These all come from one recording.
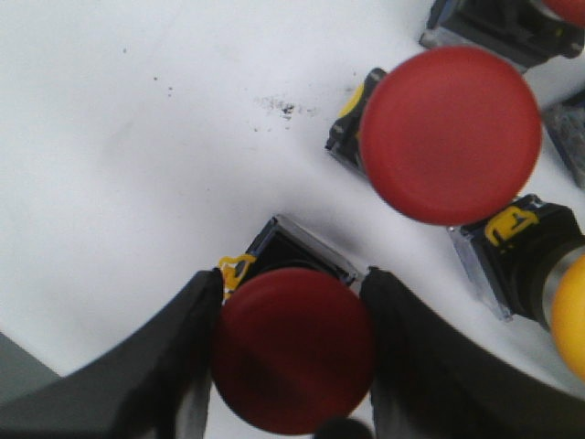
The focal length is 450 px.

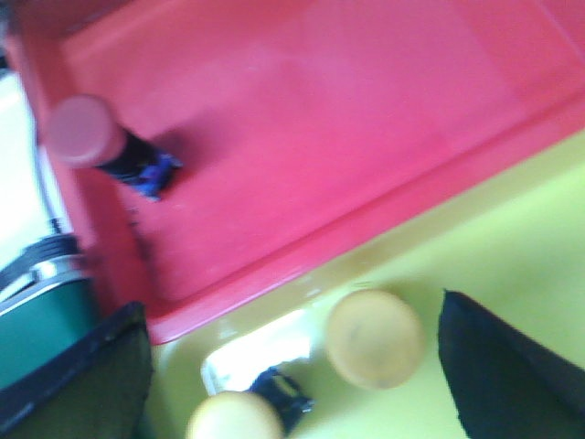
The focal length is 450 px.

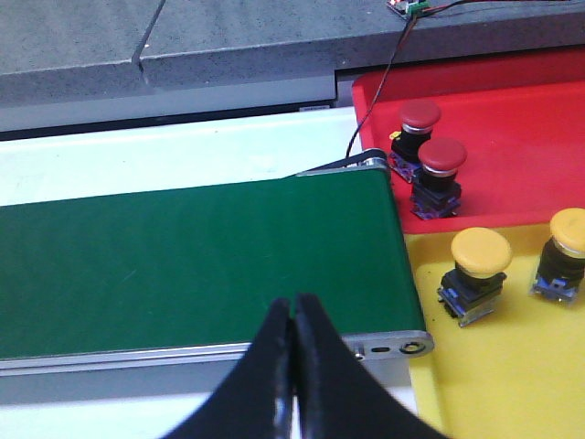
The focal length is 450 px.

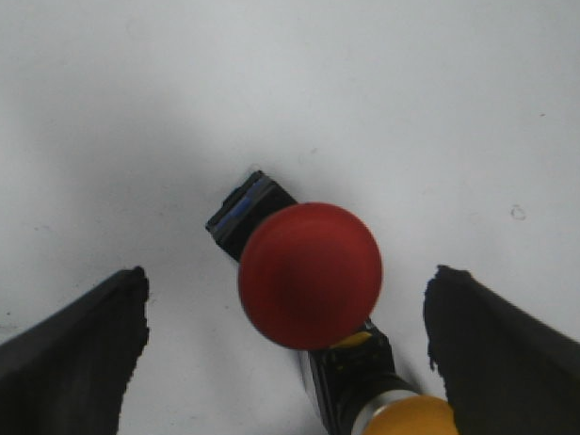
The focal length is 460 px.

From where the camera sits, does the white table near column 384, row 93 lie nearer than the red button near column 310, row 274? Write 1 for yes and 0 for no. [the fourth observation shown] 0
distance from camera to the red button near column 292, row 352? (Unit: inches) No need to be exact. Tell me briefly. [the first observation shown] 4 in.
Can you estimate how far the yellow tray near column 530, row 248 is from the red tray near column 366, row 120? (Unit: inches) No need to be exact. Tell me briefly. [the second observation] Looks like 5 in.
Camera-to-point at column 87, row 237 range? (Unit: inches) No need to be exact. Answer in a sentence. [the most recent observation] It's about 7 in away.
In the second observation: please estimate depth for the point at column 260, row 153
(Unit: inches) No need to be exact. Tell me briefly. Roughly 11 in from the viewpoint.
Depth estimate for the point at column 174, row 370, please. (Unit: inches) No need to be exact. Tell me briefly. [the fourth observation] 8 in.
